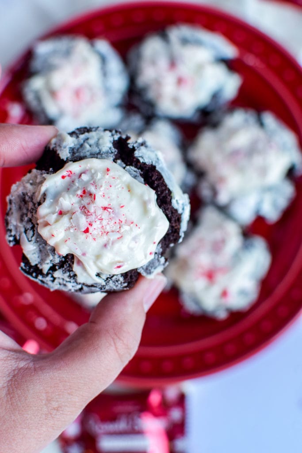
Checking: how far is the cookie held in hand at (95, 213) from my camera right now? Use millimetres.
About 227 millimetres
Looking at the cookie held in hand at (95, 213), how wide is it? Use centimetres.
About 6.4 centimetres
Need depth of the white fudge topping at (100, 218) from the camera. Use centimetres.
About 22.8 centimetres
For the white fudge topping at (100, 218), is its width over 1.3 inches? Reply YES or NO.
YES
